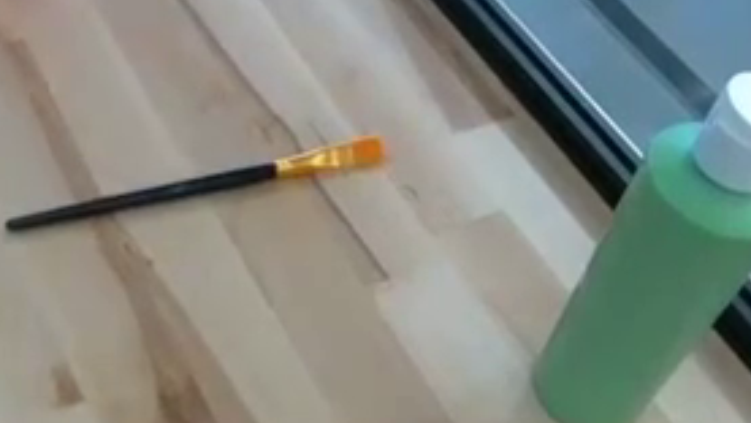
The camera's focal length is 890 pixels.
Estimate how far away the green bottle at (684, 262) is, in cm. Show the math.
Actual span ~ 4.6 cm
Edges: (619, 213), (732, 298)
Apparent span = sqrt((732 - 619)**2 + (298 - 213)**2) = 141 px
Distance from the camera = focal length * actual span / apparent span = 890 * 4.6 / 141 = 29.0 cm
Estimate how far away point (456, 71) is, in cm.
49.3
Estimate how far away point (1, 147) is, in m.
0.42
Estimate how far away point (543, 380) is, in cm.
37.4
